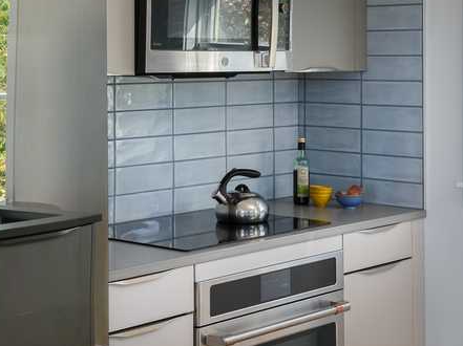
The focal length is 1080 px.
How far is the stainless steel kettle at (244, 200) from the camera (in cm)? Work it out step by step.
Edges: (240, 168), (240, 225)
True size: about 19.3 cm
Size in pixels = 225 - 168 = 57 px
Distance = focal length * true size / size in pixels = 1080 * 19.3 / 57 = 365.7 cm
